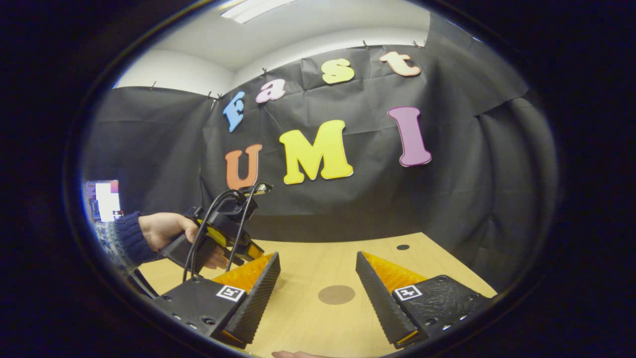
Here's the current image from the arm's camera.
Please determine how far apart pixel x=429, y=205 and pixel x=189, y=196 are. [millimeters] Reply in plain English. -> The actual distance between pixel x=429, y=205 and pixel x=189, y=196 is close to 1593 millimeters.
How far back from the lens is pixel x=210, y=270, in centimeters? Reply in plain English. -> The camera is separated from pixel x=210, y=270 by 41.8 centimeters.
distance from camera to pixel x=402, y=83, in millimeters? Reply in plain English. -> Pixel x=402, y=83 appears at a camera distance of 585 millimeters.
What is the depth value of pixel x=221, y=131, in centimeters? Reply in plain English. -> The camera is separated from pixel x=221, y=131 by 107.2 centimeters.
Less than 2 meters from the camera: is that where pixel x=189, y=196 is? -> Yes
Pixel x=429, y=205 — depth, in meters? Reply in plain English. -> Pixel x=429, y=205 lies at roughly 0.575 meters from the camera.
